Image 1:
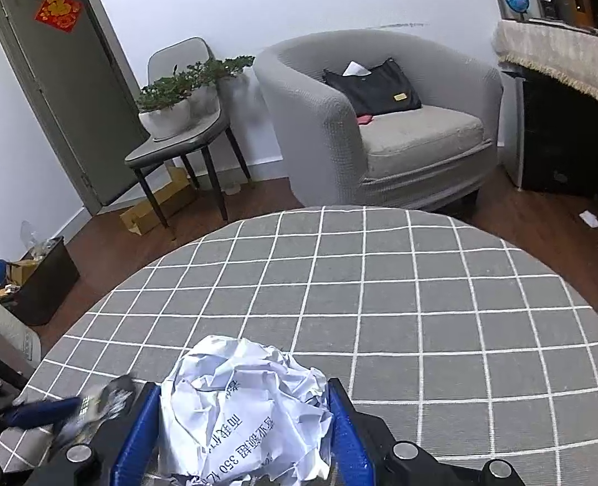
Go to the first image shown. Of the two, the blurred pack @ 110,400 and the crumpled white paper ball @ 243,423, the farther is the blurred pack.
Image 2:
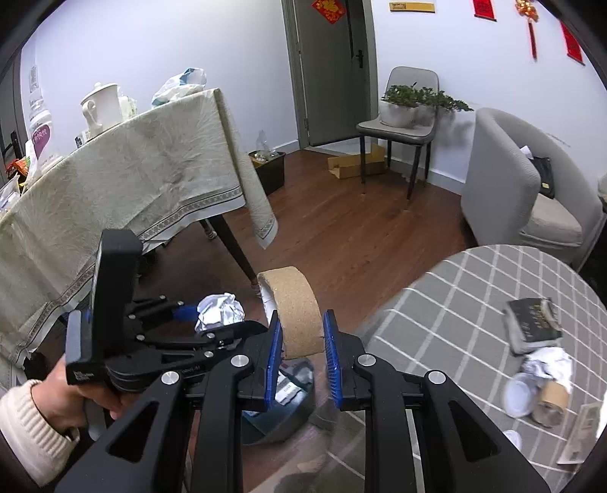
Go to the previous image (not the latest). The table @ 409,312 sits 21.5 cm from the camera.
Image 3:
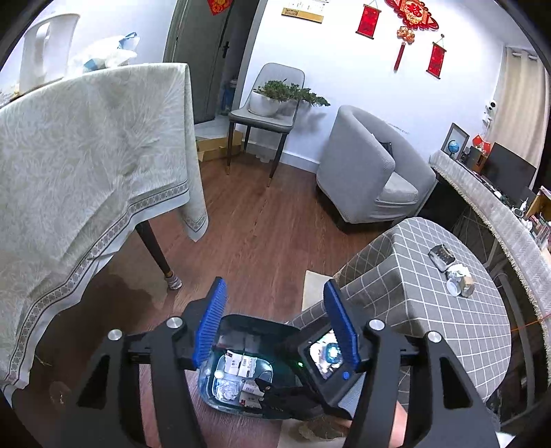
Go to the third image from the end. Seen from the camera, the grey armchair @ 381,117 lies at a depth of 107.8 cm.
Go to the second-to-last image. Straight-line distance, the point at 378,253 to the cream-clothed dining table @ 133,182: 93.4 cm.
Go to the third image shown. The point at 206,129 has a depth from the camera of 209.5 cm.
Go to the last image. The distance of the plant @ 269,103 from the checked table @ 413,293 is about 130.7 cm.
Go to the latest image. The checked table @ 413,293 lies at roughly 27.0 cm from the camera.
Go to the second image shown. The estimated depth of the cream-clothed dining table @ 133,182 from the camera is 35.5 cm.
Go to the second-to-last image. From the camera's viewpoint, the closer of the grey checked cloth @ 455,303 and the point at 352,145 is the grey checked cloth @ 455,303.
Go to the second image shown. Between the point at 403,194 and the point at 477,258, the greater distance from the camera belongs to the point at 403,194.
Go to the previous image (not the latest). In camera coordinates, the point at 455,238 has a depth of 101.1 cm.
